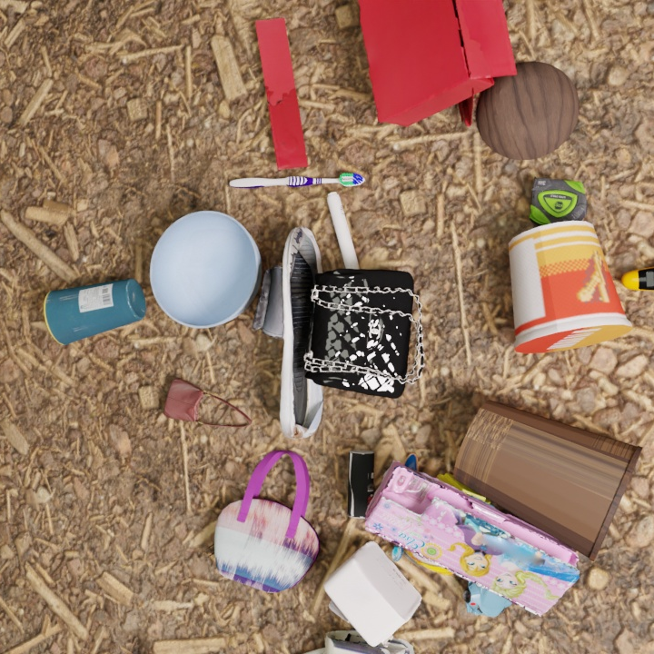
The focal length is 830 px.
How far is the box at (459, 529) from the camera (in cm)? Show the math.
Opposite edges: (374, 493), (572, 586)
Actual span parallel to the image plane ≈ 23.9 cm
Span in the image = √((572 - 374)² + (586 - 493)²) = 219 px
Distance = focal length × actual span / span in the image = 830 × 23.9 / 219 = 90.6 cm
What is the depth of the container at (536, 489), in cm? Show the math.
Opposite edges: (463, 437), (618, 505)
Actual span parallel to the image plane ≈ 18.7 cm
Span in the image = √((618 - 463)² + (505 - 437)²) = 169 px
Distance = focal length × actual span / span in the image = 830 × 18.7 / 169 = 91.8 cm
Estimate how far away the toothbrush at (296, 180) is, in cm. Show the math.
Opposite edges: (228, 182), (364, 179)
Actual span parallel to the image plane ≈ 17.7 cm
Span in the image = √((364 - 228)² + (182 - 179)²) = 136 px
Distance = focal length × actual span / span in the image = 830 × 17.7 / 136 = 108.0 cm
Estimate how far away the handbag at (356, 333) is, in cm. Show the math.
Opposite edges: (366, 269), (366, 394)
Actual span parallel to the image plane ≈ 14.7 cm
Span in the image = 394 - 269 = 125 px
Distance = focal length × actual span / span in the image = 830 × 14.7 / 125 = 97.6 cm
